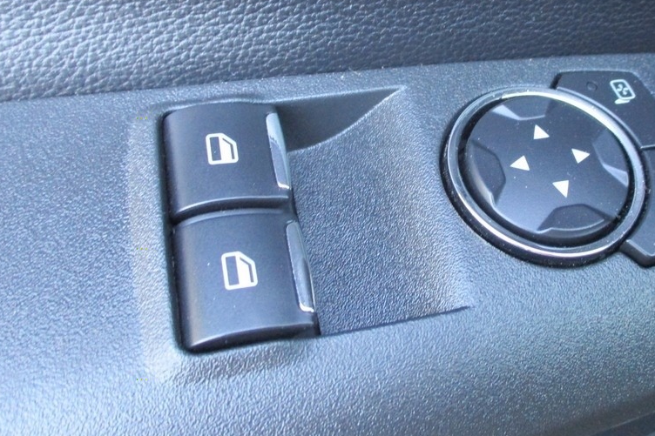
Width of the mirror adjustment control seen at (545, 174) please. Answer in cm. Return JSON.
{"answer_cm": 4.3}
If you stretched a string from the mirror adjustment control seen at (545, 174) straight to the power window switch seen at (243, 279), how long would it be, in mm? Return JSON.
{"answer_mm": 69}
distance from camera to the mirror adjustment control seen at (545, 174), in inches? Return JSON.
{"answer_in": 10.5}
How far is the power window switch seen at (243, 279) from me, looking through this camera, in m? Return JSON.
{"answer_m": 0.240}
